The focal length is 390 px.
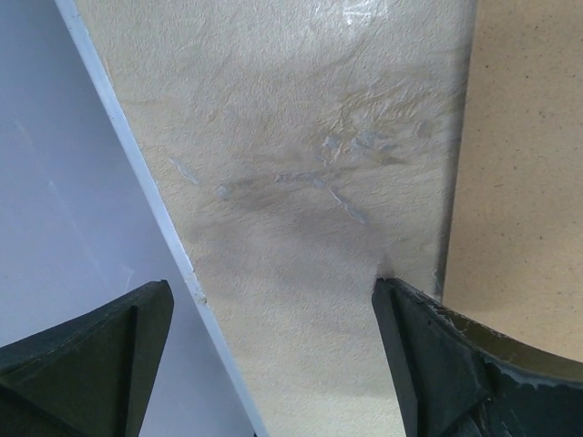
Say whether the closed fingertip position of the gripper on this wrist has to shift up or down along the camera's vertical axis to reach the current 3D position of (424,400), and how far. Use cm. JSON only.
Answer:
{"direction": "down", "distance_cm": 2.3}

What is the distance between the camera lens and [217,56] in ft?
0.399

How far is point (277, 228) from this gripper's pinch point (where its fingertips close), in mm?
22

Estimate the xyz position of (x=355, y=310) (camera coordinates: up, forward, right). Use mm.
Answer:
(-38, 159, 26)

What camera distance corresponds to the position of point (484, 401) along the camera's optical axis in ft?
0.235

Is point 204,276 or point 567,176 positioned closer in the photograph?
point 567,176

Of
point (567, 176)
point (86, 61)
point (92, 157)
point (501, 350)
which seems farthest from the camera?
point (92, 157)

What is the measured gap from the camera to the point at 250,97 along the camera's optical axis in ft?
0.411

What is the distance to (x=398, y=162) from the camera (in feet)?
0.403

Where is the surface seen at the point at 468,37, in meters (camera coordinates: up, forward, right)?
(0.047, 0.101, 0.046)

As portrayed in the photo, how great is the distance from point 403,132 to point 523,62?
0.115 ft

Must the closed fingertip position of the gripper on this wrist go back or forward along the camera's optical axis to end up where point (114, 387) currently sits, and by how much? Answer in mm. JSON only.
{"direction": "back", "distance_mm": 47}

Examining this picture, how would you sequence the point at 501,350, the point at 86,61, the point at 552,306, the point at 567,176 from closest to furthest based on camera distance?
the point at 501,350 < the point at 567,176 < the point at 552,306 < the point at 86,61

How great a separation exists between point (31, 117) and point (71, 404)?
0.134 meters

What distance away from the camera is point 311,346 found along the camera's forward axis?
0.580ft

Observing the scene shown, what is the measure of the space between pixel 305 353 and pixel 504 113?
12.9cm

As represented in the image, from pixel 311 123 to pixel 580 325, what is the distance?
0.385 ft

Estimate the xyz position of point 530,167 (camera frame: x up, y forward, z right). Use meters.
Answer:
(0.015, 0.113, 0.070)

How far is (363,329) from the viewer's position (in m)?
0.163

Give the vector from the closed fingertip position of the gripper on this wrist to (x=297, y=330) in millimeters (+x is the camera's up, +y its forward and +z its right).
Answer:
(-23, 26, 9)

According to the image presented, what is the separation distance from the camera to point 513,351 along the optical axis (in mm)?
78

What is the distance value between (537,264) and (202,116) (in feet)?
0.402

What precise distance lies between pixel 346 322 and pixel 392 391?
0.146ft

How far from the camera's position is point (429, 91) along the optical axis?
4.33 inches

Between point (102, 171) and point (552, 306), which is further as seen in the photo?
point (102, 171)

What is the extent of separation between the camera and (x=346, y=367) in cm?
17.8

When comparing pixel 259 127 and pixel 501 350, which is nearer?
pixel 501 350
